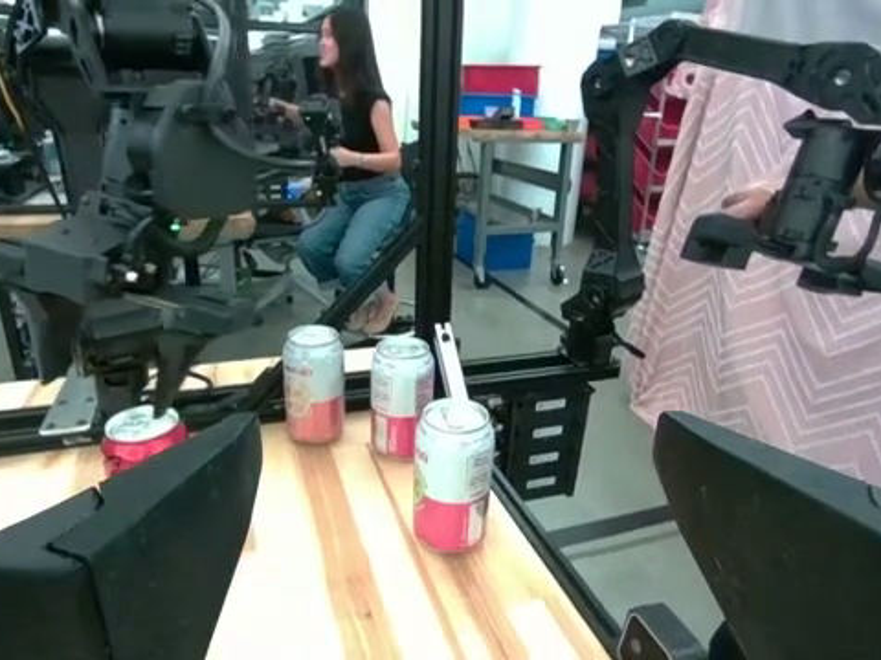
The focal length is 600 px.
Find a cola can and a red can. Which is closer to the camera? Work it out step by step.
Cola can: pixel (314, 354), depth ≈ 62.7 cm
Red can: pixel (144, 433), depth ≈ 45.7 cm
Comparison: 45.7 < 62.7
Closer to the camera: red can
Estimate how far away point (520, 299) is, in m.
3.25
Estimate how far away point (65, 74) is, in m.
0.56
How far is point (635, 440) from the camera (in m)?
2.34
